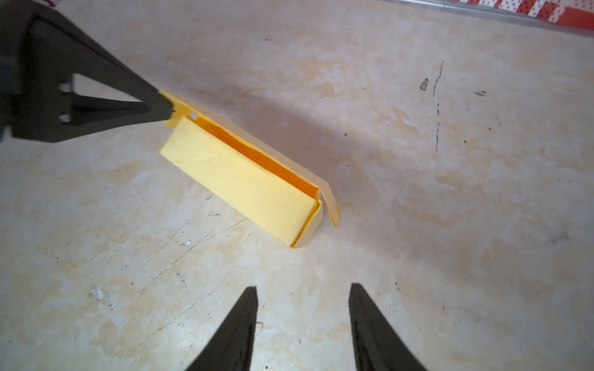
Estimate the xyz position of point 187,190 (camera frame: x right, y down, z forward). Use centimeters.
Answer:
(-15.6, 1.3, 28.7)

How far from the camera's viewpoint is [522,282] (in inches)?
8.88

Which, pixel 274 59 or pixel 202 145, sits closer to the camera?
pixel 202 145

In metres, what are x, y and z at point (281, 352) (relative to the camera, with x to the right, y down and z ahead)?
(-0.021, 0.173, 0.224)

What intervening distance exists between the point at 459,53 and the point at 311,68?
22.7 centimetres

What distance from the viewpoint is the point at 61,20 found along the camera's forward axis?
0.128 m

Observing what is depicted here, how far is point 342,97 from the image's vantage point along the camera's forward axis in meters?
0.312

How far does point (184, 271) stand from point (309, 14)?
42.6 cm

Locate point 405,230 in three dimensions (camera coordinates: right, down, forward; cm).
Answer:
(12.5, 5.5, 25.0)

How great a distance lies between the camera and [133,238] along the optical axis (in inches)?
10.77

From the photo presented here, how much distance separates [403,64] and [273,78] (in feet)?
0.667

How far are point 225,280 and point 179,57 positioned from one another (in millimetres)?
352

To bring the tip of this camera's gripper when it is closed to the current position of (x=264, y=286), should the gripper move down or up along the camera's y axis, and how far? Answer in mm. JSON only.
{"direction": "down", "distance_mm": 66}

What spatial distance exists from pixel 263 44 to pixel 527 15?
0.450 meters

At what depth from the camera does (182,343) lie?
0.767ft

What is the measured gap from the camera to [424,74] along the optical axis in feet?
1.026

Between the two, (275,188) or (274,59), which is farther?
(274,59)

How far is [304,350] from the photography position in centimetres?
22.3

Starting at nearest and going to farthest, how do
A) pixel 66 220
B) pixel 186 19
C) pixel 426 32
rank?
pixel 66 220 → pixel 426 32 → pixel 186 19

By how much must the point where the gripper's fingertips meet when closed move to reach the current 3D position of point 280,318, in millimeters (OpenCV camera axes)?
(-22, 95, 139)

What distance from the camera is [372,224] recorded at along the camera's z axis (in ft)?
0.837

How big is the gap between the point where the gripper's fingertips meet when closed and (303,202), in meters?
0.074

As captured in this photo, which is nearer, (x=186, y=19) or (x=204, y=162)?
(x=204, y=162)

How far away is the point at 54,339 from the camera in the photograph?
246 millimetres

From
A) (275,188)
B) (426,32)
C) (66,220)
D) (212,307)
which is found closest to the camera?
(275,188)

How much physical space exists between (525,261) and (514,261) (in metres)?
0.012

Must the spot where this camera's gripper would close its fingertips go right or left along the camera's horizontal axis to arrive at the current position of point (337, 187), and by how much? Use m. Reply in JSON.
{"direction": "right", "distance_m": 0.049}
